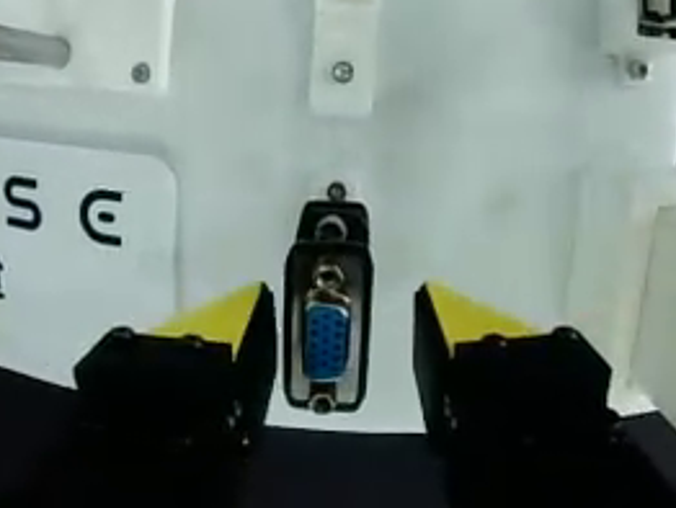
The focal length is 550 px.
Is it the case that point (x=225, y=63) lies farther from the camera than the black-framed blue multi-pin plug near (x=326, y=344)? Answer yes or no. yes
Which is at less depth: point (x=220, y=364) or point (x=605, y=199)? point (x=220, y=364)
What's the camera's distance to point (x=78, y=287), in cm? 14.4
What's the depth of point (x=220, y=207) in this frame, in cm? 13.7
Estimate depth: point (x=202, y=137). I need it in cm. 13.2
how far away is point (x=308, y=81) from the camera in this shot
I need it in cm. 12.8
What's the distance between point (x=78, y=287) and the black-framed blue multi-pin plug near (x=326, y=344), in cm? 8.3
